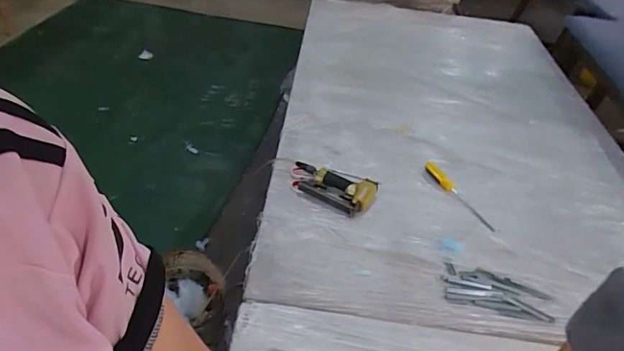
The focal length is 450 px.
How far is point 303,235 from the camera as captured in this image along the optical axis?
1157 mm

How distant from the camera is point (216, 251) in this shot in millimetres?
2057

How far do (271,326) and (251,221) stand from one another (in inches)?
43.52

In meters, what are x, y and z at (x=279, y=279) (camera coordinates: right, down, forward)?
(-0.077, 0.243, 1.051)

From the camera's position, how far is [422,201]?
1.328m

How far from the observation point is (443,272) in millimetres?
1110

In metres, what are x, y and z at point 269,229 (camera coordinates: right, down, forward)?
(-0.110, 0.140, 1.170)

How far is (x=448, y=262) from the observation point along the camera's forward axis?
1135 mm

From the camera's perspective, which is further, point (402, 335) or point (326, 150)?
point (326, 150)

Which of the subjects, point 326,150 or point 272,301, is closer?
point 272,301

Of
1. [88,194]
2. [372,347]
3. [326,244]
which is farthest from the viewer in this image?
[326,244]

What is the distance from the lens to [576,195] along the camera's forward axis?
1395 millimetres

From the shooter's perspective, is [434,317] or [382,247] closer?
[434,317]

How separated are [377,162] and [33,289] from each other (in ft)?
4.197

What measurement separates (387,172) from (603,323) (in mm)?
1144

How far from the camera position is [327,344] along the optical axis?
3.067ft

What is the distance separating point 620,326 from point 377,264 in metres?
0.849

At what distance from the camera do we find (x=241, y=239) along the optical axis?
2042mm

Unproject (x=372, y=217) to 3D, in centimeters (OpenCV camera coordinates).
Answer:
(16.3, 11.4, 122.9)

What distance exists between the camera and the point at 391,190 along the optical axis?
4.476 feet

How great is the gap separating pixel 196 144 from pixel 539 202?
5.425ft

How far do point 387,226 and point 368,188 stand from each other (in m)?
0.132

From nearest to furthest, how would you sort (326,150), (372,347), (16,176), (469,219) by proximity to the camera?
(16,176) → (372,347) → (469,219) → (326,150)
